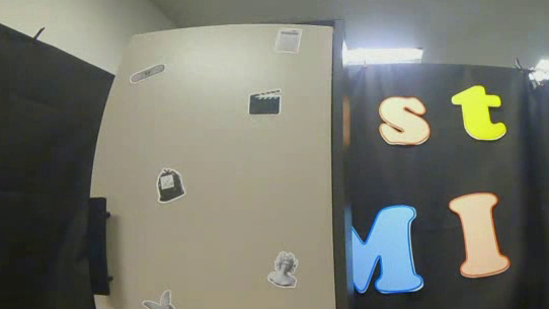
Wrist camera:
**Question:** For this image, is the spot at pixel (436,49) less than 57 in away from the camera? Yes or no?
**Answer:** No

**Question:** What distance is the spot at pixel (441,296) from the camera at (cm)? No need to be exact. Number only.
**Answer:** 70

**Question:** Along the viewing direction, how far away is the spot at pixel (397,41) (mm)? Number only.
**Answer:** 2244

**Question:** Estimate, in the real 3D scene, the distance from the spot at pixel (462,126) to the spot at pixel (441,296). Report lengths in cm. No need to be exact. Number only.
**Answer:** 62

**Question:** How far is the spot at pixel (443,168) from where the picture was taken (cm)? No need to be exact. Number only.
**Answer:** 88

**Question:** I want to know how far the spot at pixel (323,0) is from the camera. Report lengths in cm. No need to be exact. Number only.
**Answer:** 199

